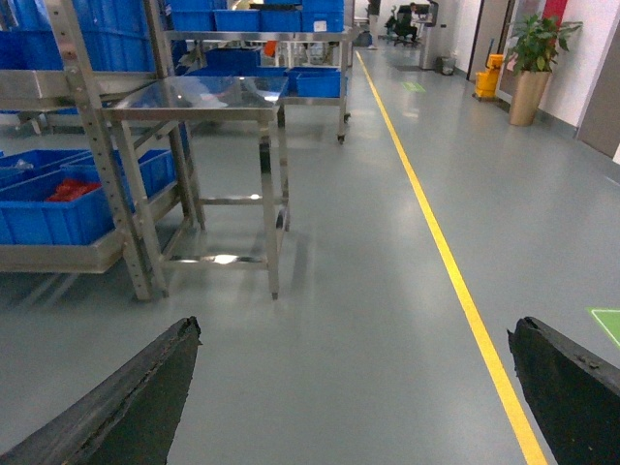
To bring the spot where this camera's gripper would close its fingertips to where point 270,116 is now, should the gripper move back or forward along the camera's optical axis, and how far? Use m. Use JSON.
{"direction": "forward", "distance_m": 1.121}

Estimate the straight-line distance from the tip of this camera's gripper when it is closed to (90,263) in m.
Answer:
1.474

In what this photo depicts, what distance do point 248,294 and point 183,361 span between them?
5.300 ft

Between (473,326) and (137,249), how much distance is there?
52.15 inches

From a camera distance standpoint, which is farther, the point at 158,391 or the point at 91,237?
the point at 91,237

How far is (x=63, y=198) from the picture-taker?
1560 mm

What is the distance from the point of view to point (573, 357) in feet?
0.272

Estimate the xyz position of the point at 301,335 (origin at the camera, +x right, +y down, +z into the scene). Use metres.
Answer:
(-0.054, 0.355, 1.457)

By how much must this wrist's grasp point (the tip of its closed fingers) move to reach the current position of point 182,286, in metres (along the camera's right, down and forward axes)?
(-0.600, 0.178, 1.618)

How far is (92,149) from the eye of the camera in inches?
49.41

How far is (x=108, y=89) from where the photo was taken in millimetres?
1291

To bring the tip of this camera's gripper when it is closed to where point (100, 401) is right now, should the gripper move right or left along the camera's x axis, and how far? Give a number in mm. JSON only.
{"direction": "left", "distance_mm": 47}

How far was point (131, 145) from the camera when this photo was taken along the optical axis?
130.9 centimetres

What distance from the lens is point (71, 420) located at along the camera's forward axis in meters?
0.065

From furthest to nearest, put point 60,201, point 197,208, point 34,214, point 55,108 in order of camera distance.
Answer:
1. point 197,208
2. point 60,201
3. point 34,214
4. point 55,108

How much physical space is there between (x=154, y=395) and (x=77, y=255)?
1475mm

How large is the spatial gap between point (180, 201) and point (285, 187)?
0.572 m

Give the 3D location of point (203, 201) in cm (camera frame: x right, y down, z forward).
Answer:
(-59.1, -21.1, 204.9)

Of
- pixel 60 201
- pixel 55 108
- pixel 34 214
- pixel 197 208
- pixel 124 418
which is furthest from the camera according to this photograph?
pixel 197 208

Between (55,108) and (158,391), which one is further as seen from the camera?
(55,108)

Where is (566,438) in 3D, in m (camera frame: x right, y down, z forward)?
(0.053, 0.042, 0.082)

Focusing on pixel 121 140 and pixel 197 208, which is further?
pixel 197 208

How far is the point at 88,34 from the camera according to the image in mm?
1406

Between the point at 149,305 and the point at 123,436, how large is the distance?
1690mm

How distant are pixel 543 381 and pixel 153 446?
86 mm

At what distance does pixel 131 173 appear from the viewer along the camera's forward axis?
134.2 cm

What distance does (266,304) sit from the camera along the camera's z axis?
161.4cm
